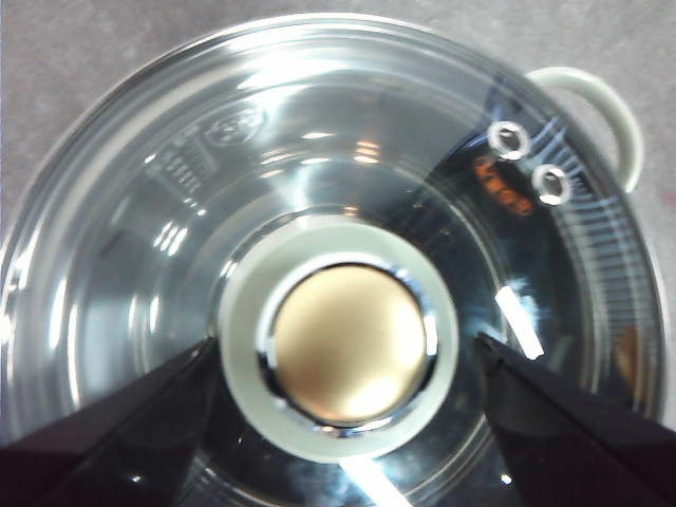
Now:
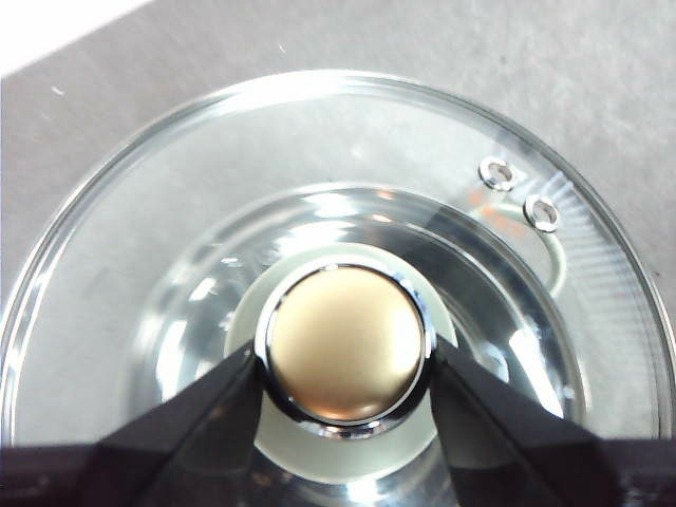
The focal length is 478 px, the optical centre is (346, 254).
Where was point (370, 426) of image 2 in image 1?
moved
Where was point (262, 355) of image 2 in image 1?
moved
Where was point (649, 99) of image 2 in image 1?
out of view
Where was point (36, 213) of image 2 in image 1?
out of view
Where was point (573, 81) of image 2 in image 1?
out of view
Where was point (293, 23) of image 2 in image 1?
out of view
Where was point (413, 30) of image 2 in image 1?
out of view
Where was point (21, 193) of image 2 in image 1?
out of view
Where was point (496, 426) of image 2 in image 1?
on the gripper
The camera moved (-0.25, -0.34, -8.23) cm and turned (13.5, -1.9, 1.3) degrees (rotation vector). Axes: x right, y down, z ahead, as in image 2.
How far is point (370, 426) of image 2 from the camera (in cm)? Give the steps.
Match in image 1: it moved, so can't triangulate
Estimated depth ≈ 10.5 cm
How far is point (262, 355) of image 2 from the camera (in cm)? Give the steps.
Match in image 1: it moved, so can't triangulate
Estimated depth ≈ 11.4 cm
